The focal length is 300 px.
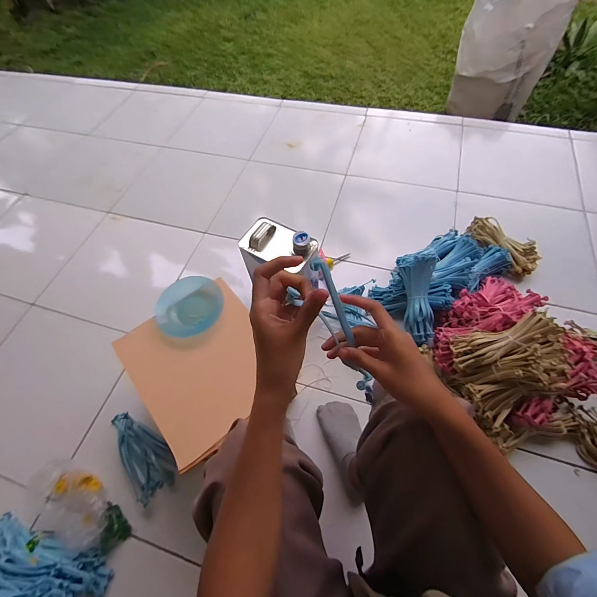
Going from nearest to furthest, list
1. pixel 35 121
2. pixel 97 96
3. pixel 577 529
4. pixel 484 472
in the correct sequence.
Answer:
pixel 484 472 < pixel 577 529 < pixel 97 96 < pixel 35 121

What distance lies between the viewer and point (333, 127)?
1.266 meters

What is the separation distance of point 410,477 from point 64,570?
2.151 feet

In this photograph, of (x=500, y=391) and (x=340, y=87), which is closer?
(x=500, y=391)

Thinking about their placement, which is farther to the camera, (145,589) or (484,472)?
(145,589)

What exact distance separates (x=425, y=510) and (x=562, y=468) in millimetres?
533

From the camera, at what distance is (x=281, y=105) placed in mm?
1327

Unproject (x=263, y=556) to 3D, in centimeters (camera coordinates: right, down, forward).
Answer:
(-3.0, 22.0, 25.7)

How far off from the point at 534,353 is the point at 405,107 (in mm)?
1627

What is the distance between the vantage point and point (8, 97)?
1.674 meters

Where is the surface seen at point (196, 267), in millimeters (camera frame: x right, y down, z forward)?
(-335, -100, 987)

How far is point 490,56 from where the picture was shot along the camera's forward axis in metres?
1.205

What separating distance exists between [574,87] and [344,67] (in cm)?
120.2

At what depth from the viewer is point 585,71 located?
4.764 ft

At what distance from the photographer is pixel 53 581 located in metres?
0.519

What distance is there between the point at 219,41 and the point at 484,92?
1.772m

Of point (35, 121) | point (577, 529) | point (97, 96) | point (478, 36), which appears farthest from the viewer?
point (35, 121)

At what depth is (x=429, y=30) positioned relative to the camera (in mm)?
2033

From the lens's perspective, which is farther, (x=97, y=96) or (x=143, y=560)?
(x=97, y=96)

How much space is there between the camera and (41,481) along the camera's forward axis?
639 millimetres

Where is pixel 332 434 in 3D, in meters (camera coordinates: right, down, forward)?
(0.073, 0.295, 0.655)

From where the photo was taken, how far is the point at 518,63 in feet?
3.900

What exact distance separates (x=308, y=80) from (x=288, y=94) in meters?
0.157
